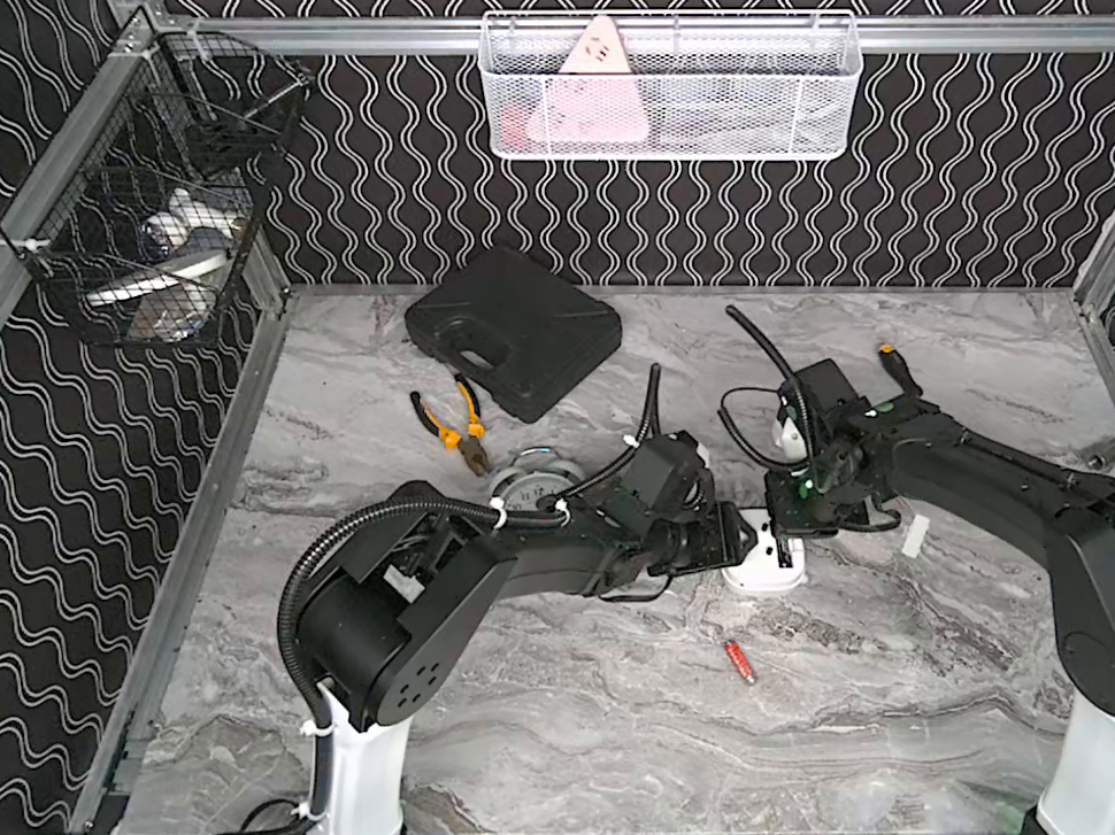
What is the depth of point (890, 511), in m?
0.80
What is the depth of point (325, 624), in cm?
51.9
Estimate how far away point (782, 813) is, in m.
0.81
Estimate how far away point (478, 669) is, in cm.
89.0
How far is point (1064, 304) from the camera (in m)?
1.23
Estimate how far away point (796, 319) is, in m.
1.19
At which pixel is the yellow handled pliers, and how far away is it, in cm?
(470, 446), 105.5 cm
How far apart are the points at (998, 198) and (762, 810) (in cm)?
82.0
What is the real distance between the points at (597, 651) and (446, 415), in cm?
36.8
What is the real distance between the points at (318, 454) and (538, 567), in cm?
55.2
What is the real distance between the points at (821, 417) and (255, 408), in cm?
75.2
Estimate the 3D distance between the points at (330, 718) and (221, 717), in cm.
40.1
